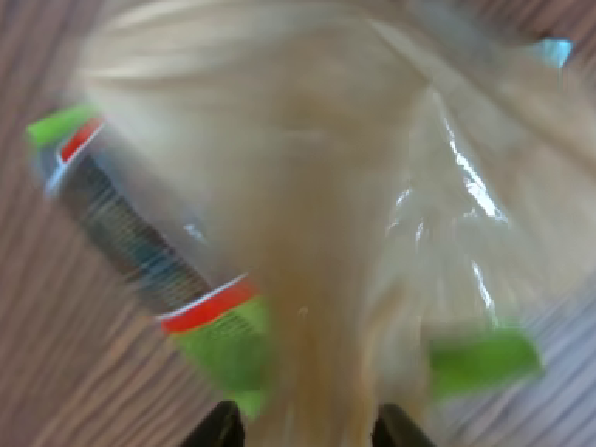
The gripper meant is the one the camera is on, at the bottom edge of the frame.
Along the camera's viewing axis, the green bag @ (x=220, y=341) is 236 mm out.
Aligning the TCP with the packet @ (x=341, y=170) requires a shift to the right.
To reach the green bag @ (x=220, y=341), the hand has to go left.
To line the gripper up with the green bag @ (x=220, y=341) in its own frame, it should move 41 mm left and 68 mm down.
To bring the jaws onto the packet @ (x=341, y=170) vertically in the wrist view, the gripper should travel 13 mm up.
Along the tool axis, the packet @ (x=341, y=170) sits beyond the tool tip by 130 mm.
